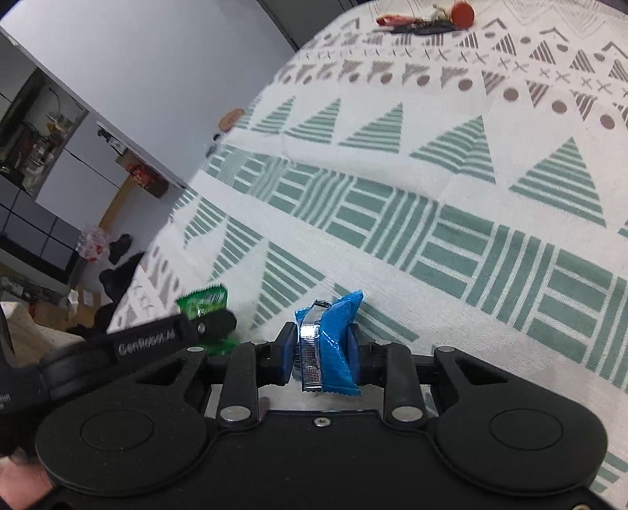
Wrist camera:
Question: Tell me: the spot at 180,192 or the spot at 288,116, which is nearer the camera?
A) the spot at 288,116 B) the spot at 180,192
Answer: A)

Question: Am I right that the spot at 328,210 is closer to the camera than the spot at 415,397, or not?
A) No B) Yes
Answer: A)

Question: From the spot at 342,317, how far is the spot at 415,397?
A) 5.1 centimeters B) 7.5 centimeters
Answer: B)

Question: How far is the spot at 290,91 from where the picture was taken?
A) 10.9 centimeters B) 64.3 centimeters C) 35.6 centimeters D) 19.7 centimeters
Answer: C)

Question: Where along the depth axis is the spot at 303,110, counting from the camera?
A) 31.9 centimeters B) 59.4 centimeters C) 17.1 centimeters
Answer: A)

